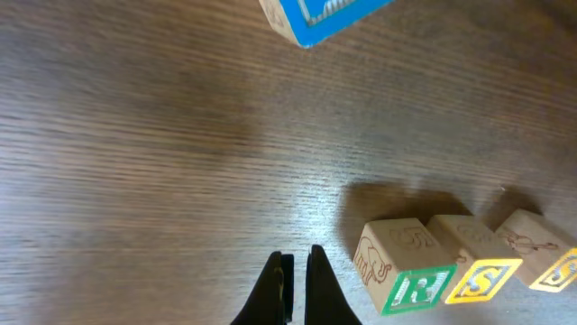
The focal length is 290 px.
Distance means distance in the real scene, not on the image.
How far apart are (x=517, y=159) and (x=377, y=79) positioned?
3.66 inches

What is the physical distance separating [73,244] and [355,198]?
11.5 cm

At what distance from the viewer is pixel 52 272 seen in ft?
0.377

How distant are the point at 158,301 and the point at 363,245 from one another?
10.0cm

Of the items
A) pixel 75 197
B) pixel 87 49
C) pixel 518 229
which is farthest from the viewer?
pixel 518 229

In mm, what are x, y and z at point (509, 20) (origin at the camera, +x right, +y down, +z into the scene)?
(81, -52, 106)

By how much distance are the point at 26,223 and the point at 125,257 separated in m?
0.036

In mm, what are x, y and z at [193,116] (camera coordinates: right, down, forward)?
(-32, -15, 97)

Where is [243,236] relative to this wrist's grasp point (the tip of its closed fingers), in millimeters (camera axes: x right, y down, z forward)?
(-19, -2, 32)

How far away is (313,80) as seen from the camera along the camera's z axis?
0.100 metres

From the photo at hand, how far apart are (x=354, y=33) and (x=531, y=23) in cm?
7.1

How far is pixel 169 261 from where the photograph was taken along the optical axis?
0.126 metres

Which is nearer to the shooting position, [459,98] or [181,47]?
[181,47]

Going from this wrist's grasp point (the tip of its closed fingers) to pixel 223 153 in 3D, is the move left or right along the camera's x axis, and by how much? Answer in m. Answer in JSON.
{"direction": "left", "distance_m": 0.023}

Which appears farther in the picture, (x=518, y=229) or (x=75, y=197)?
(x=518, y=229)

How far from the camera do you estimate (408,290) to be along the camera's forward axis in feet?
0.403

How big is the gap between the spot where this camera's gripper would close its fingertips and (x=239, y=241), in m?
0.039

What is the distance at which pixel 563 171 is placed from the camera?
0.154 m

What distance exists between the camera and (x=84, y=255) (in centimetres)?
11.5

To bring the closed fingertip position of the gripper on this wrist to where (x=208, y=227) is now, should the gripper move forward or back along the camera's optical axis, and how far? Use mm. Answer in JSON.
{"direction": "forward", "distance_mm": 26}

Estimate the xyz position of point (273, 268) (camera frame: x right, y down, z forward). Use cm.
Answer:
(-0.4, 2.9, 8.1)

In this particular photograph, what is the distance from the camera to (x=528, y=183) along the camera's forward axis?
0.153m

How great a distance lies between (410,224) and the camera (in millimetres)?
142

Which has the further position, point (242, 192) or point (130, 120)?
point (242, 192)

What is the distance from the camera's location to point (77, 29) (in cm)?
7.9

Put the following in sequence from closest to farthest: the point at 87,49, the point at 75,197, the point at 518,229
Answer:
the point at 87,49, the point at 75,197, the point at 518,229

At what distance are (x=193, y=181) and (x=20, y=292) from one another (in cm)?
8.5
